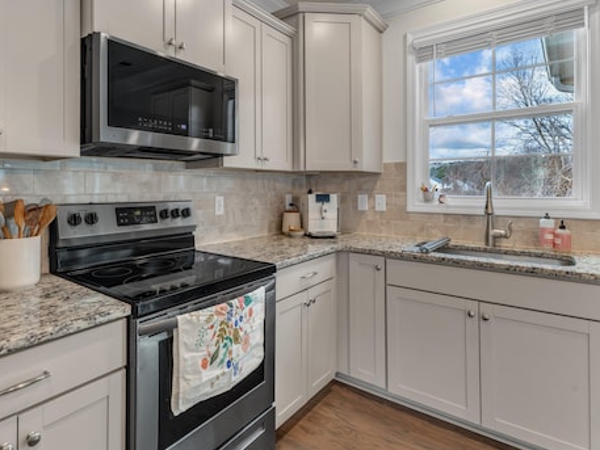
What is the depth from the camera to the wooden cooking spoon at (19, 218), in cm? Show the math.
Edges: (19, 199), (20, 238)
Real size across the line of sight: about 14.1 cm
Apparent size = sqrt((20 - 19)^2 + (238 - 199)^2) = 39 px
Focal length: about 380 px
Distance from the camera = focal length * real size / apparent size = 380 * 14.1 / 39 = 137.4 cm
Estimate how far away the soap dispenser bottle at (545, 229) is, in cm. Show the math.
Edges: (547, 213), (546, 249)
Real size across the line of sight: about 20.4 cm
Apparent size = sqrt((547 - 546)^2 + (249 - 213)^2) = 36 px
Distance from the camera = focal length * real size / apparent size = 380 * 20.4 / 36 = 215.3 cm
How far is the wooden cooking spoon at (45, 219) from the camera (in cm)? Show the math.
Edges: (48, 203), (40, 236)
Real size across the line of sight: about 12.7 cm
Apparent size = sqrt((48 - 40)^2 + (236 - 203)^2) = 34 px
Distance from the camera = focal length * real size / apparent size = 380 * 12.7 / 34 = 141.9 cm
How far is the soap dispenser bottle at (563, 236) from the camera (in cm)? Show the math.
Edges: (563, 219), (561, 253)
Real size across the line of sight: about 18.2 cm
Apparent size = sqrt((563 - 561)^2 + (253 - 219)^2) = 34 px
Distance from the camera = focal length * real size / apparent size = 380 * 18.2 / 34 = 203.4 cm
